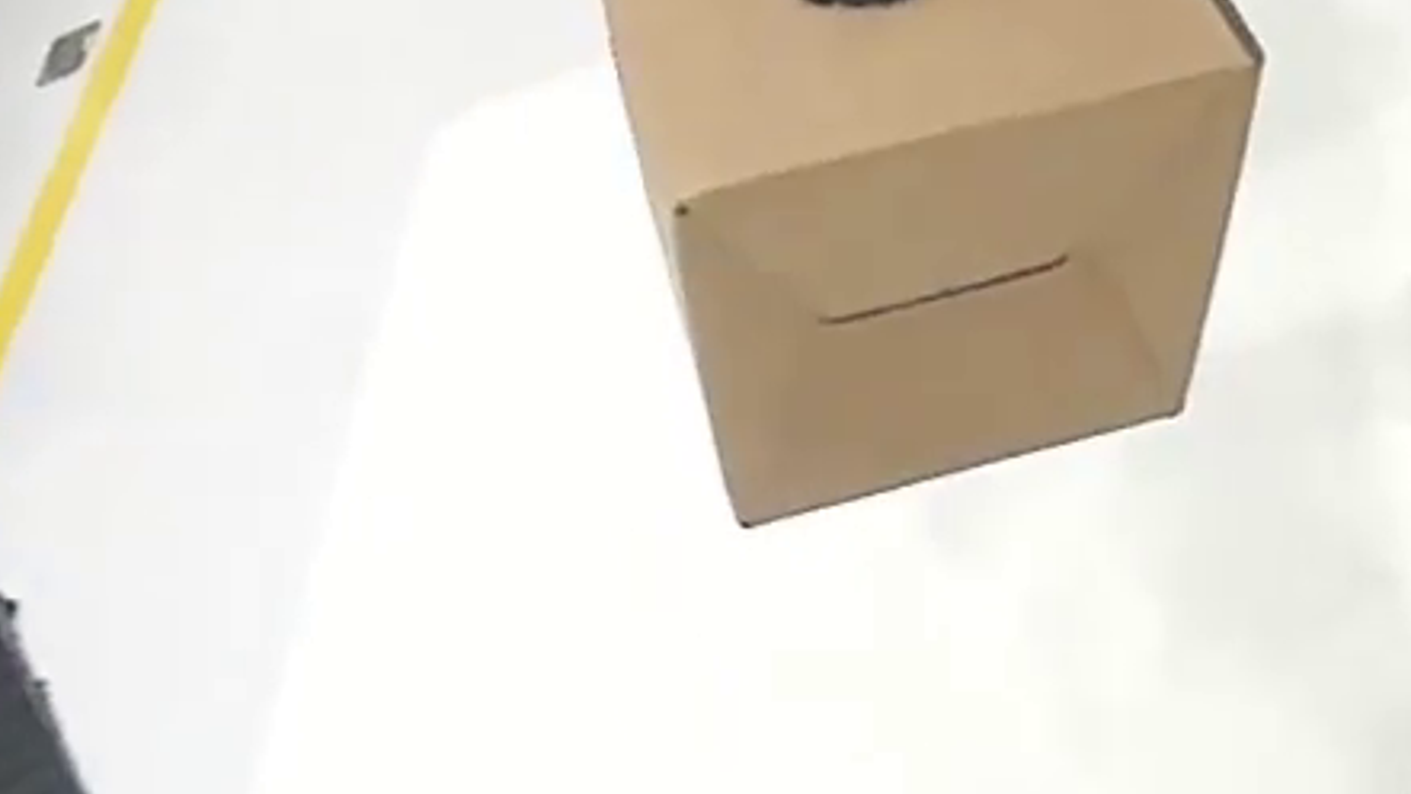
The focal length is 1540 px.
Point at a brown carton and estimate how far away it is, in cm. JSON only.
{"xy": [948, 219], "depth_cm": 22.1}
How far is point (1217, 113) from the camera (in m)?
0.21
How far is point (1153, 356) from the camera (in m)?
0.25
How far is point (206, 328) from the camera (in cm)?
200.5
